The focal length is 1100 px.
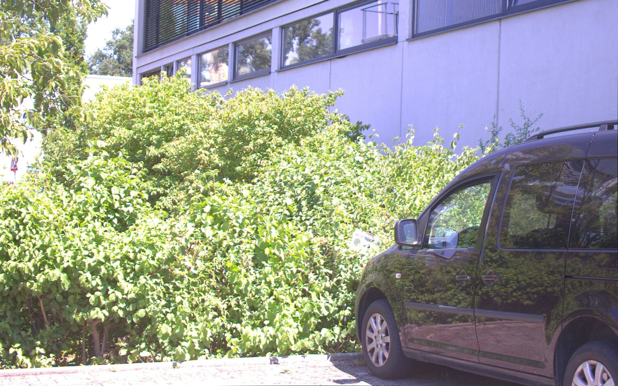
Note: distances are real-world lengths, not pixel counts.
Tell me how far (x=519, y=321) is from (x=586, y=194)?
3.05 feet

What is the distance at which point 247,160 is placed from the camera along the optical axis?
16827mm

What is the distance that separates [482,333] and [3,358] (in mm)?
3662

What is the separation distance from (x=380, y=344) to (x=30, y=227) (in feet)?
9.34

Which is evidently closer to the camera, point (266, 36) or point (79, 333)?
point (79, 333)

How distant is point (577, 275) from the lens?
6426mm

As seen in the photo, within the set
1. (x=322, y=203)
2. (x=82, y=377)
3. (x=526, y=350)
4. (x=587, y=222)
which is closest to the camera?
(x=587, y=222)

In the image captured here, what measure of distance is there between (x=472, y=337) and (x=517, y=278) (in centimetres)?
68

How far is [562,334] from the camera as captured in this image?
640cm

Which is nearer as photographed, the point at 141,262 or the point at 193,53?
the point at 141,262

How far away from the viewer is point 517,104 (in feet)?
50.6

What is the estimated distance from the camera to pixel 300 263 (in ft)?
30.8

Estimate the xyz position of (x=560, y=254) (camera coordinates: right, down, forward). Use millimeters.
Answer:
(1502, 386, 6522)

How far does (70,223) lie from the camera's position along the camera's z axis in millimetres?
8531

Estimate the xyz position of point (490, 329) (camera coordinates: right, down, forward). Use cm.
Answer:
(119, 91, 714)

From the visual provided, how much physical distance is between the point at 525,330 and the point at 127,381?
10.3 ft

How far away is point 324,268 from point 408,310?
1.77 metres

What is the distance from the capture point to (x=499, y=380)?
7.04 m

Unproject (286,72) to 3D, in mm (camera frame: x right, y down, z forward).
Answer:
(-429, -2472, 23461)

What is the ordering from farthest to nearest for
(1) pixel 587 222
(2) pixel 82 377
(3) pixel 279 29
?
(3) pixel 279 29, (2) pixel 82 377, (1) pixel 587 222

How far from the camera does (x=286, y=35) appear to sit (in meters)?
23.4

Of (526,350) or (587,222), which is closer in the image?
(587,222)

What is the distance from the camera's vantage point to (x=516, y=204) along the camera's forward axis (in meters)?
6.97
